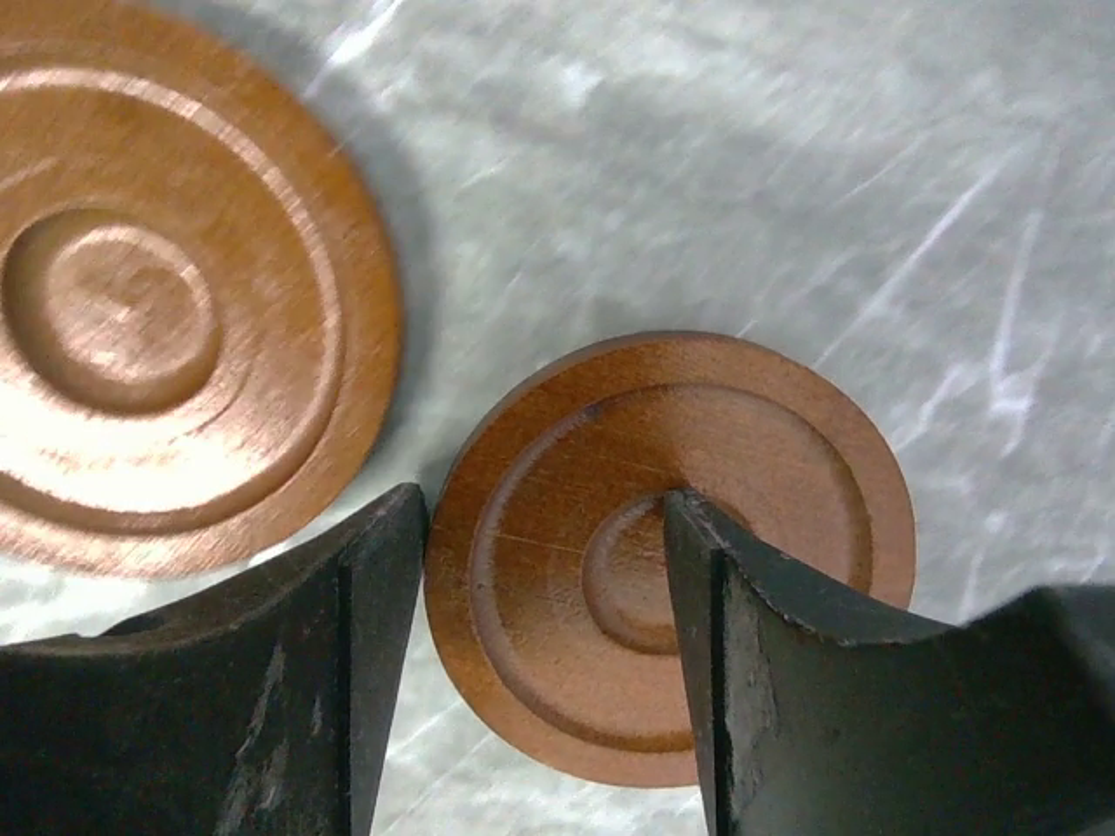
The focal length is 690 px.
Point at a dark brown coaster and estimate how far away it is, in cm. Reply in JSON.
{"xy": [547, 593], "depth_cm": 15.4}
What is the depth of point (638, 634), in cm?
15.9
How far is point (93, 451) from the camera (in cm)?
13.6
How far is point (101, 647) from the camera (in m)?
0.060
